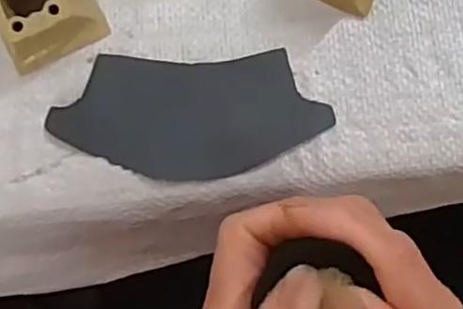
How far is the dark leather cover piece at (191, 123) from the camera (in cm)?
29.2
